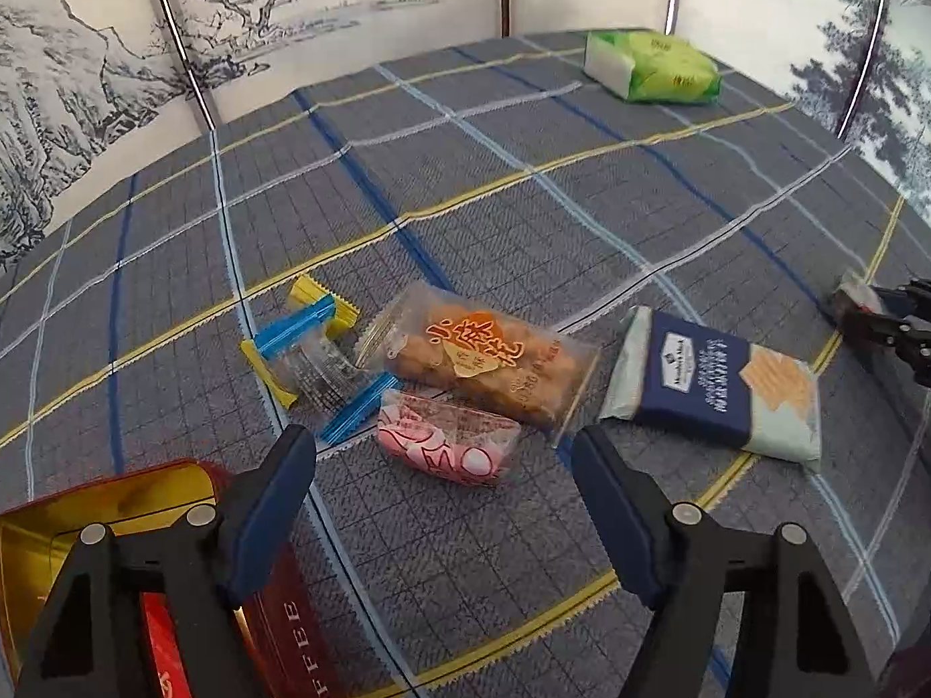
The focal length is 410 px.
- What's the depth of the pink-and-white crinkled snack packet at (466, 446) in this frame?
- The pink-and-white crinkled snack packet at (466, 446) sits about 136 mm away.
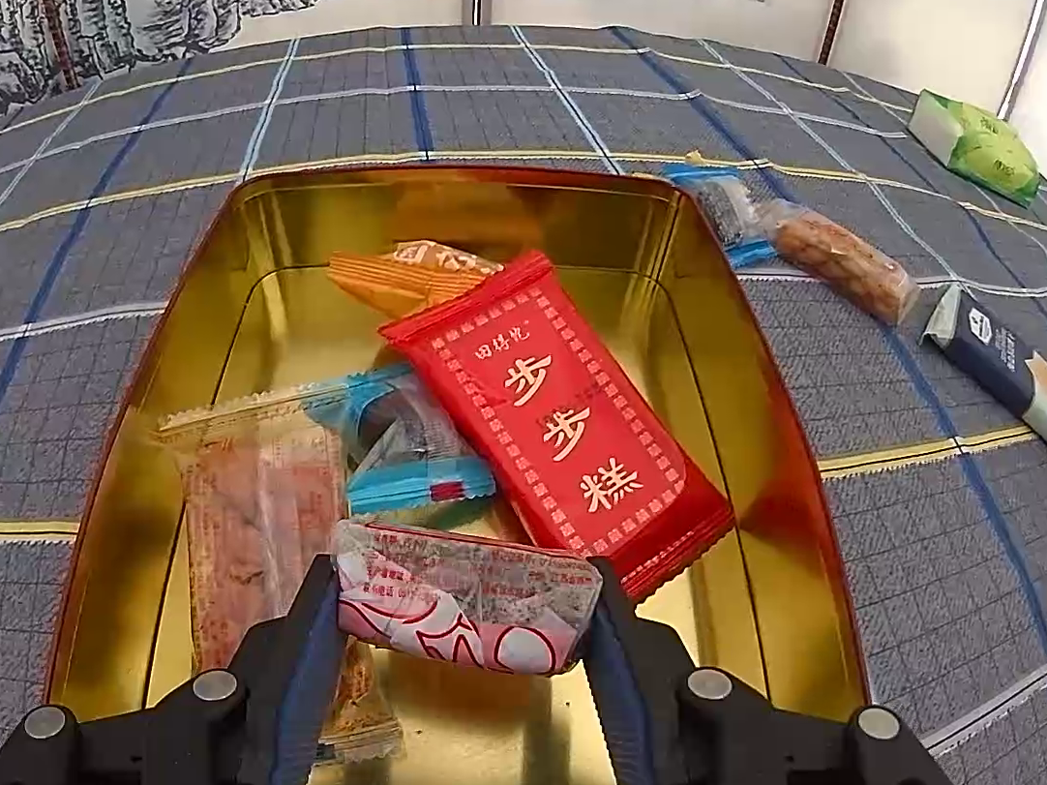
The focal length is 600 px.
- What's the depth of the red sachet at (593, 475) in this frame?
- The red sachet at (593, 475) sits about 166 mm away.
